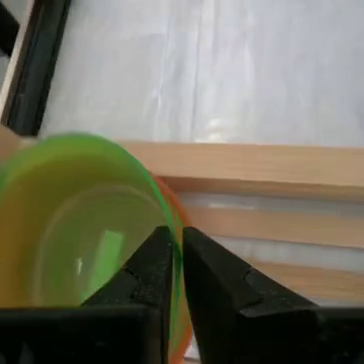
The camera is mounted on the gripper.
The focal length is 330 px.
**Range to the olive-green bowl @ (58, 238)? A rough figure will do.**
6 inches

**depth of the surface at (132, 69)
A rough figure will do.**
9 inches

**distance from camera to the surface at (32, 137)? A rough figure will do.**
8 inches

**is the camera less than 10 inches away from the surface at (29, 185)
Yes or no?**
yes

**Where along the depth axis is the surface at (346, 36), counting from the camera? A rough figure will do.**
8 inches

**So how far is the surface at (132, 69) from the olive-green bowl @ (58, 238)? A rough figure will do.**
5 inches

**Need to know if the surface at (35, 215) is further from the camera than the surface at (207, 338). Yes or no?**
yes

**What's the depth to the surface at (311, 214)? A rough figure will do.**
7 inches

